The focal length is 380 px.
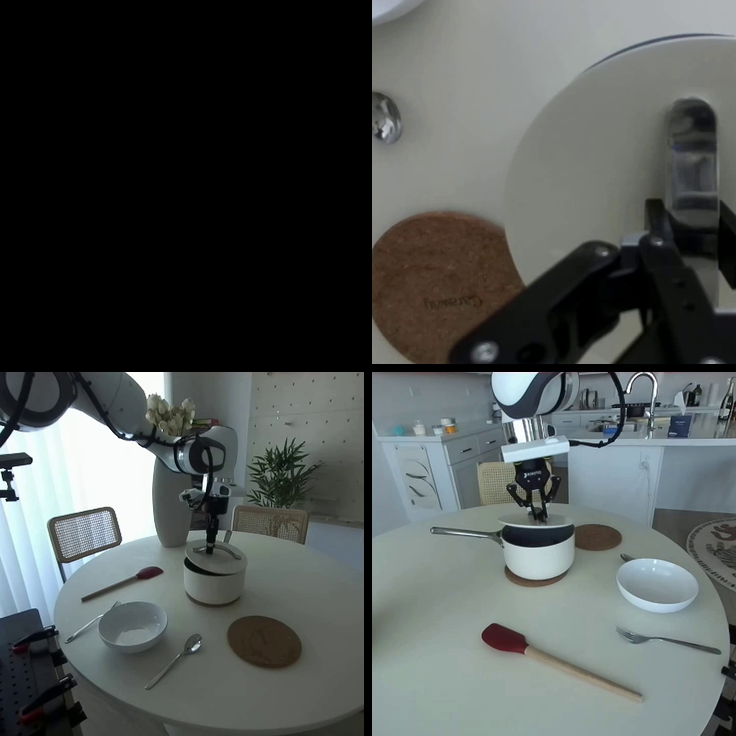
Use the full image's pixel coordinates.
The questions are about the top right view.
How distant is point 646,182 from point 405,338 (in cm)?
34.5

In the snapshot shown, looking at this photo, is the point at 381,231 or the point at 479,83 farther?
the point at 381,231

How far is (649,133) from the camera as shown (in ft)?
0.549

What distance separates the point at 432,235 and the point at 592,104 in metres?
0.257

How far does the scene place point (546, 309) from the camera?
3.73 inches

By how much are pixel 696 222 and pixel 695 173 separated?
0.76 inches

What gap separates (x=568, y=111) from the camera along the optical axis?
17.5 cm

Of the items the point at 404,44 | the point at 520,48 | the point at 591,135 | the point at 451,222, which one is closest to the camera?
the point at 591,135

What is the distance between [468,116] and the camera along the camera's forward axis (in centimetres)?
34.4

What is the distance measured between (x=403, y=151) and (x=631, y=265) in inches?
11.77

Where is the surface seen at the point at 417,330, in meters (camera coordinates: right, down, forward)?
(-0.134, 0.149, 0.409)

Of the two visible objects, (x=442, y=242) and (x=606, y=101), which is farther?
(x=442, y=242)

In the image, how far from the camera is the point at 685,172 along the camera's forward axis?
145 mm

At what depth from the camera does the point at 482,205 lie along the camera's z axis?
364 millimetres

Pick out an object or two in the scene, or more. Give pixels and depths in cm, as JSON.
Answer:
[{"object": "shiny handle", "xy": [694, 166], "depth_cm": 14.4}]

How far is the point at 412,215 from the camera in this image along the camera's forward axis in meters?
0.383

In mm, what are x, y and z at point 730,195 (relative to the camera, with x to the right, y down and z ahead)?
(81, 7, 166)

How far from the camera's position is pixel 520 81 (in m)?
0.325
